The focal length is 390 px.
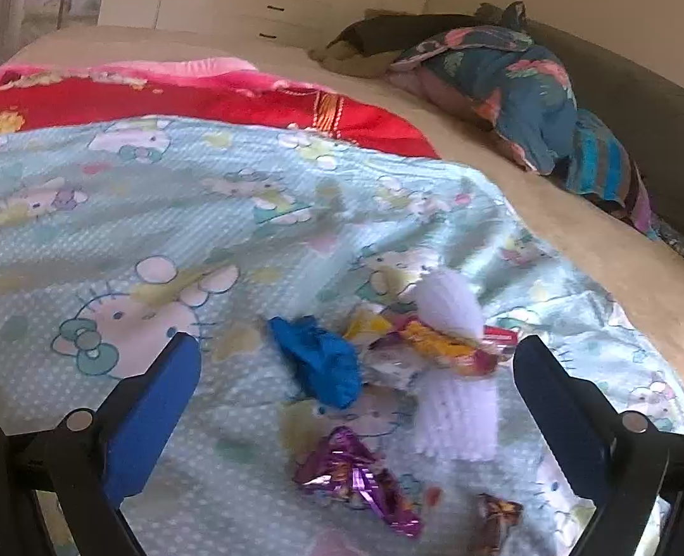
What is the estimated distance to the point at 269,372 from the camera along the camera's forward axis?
22.9cm

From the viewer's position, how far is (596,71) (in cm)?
137.3

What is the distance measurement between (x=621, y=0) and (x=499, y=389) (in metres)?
2.274

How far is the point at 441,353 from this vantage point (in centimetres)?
22.2

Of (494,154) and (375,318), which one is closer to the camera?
(375,318)

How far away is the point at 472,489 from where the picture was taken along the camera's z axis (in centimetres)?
21.4

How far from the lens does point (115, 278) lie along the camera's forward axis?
24.6cm

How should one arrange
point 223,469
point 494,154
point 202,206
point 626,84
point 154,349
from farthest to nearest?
point 626,84 → point 494,154 → point 202,206 → point 154,349 → point 223,469

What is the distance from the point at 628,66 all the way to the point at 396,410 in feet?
6.472

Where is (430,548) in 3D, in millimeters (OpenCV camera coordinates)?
(46, 151, 173)

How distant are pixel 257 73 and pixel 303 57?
905mm

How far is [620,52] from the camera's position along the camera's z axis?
1.371 meters

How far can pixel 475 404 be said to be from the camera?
0.212m

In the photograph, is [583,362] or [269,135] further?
[269,135]

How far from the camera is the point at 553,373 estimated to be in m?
0.088

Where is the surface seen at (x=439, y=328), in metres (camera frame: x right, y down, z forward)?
(0.063, 0.034, 0.249)

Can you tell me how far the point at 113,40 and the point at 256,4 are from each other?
159.5 cm

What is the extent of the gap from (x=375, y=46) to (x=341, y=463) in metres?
1.530

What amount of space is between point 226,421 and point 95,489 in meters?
0.156

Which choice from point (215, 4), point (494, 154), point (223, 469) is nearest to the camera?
point (223, 469)

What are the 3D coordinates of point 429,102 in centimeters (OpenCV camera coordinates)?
(34.4, -68.2, 139.0)

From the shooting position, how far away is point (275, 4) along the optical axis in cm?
210.9

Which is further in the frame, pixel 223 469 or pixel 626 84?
pixel 626 84
